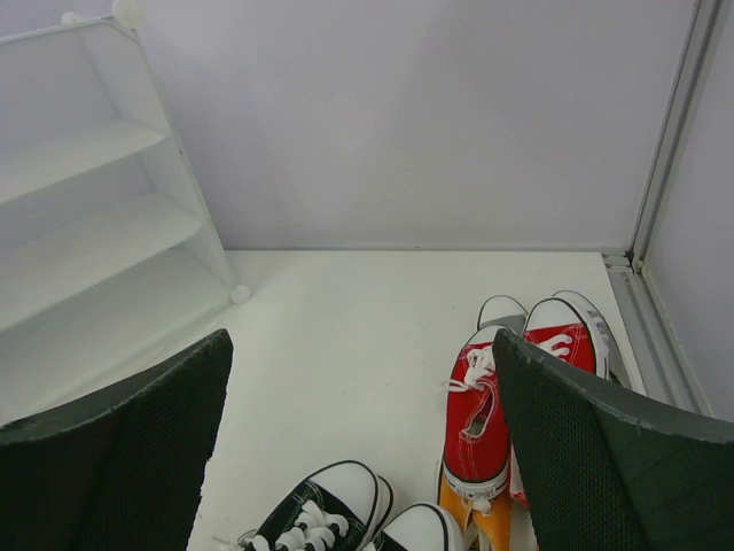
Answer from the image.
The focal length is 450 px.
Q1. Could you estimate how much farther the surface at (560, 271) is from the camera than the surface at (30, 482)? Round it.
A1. approx. 28 inches

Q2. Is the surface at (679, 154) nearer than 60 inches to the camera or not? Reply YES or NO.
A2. YES

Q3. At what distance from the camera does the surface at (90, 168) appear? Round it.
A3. approx. 23 inches

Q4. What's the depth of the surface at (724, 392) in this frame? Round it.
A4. approx. 21 inches

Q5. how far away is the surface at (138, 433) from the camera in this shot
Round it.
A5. approx. 3 inches

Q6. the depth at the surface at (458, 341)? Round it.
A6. approx. 27 inches

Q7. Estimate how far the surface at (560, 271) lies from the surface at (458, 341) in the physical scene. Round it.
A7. approx. 9 inches

